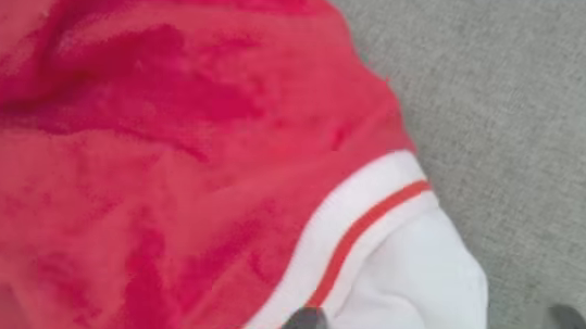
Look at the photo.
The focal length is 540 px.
Prompt: distance from camera to the spot at pixel x=374, y=219 in centimeters? Tell me briefly.
Response: Around 12.8 cm.

Prompt: Let me know the depth of the spot at pixel x=433, y=161. (Unit: centimeters) Tell me briefly.
Response: About 18.7 cm.

Prompt: I'd like the distance from the camera to the spot at pixel x=511, y=108. (Unit: centimeters) Answer in a sentence.
Response: The camera is 19.2 cm from the spot at pixel x=511, y=108.

Prompt: At what distance from the camera does the spot at pixel x=557, y=162 appear in centimeters? Tell me briefly.
Response: About 18.1 cm.

Prompt: distance camera the spot at pixel x=108, y=228
(Unit: centimeters) Tell me briefly.
Response: Roughly 16.8 cm.

